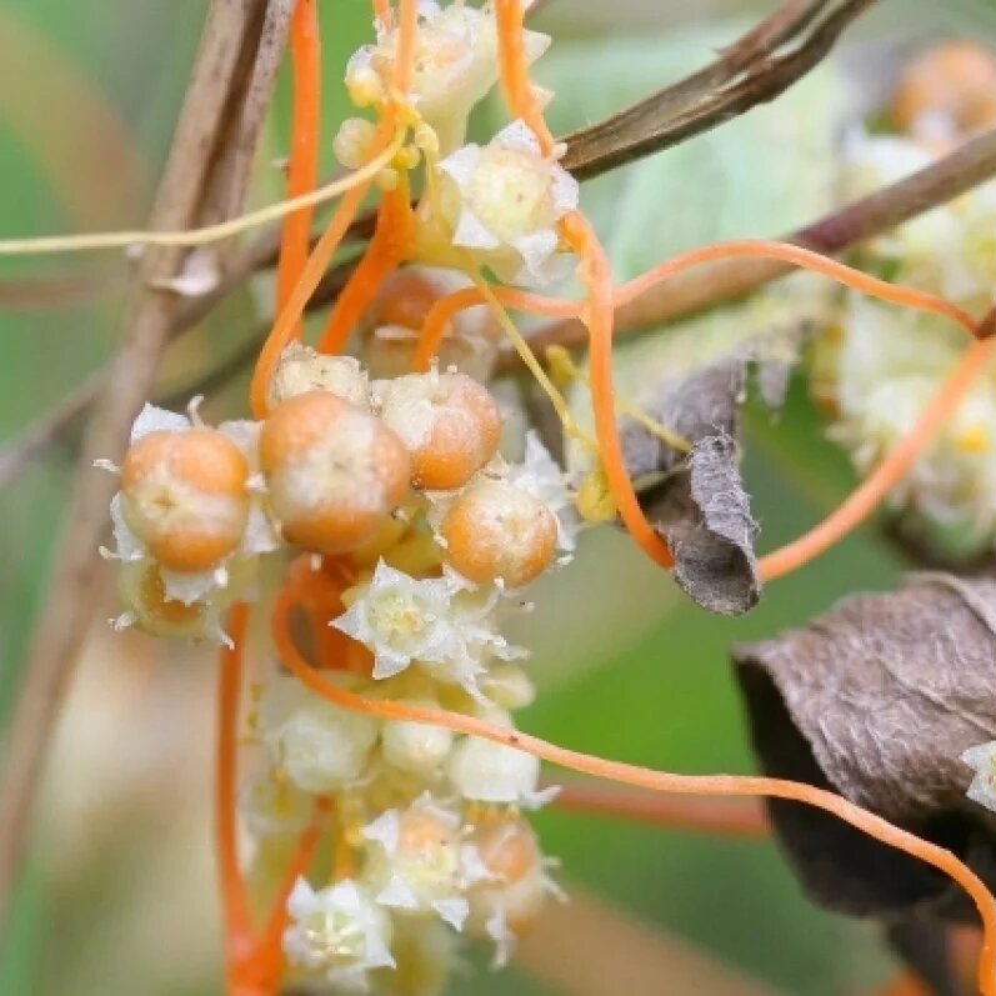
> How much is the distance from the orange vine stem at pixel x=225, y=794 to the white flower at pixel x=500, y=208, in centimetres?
That's roughly 2.1 cm.
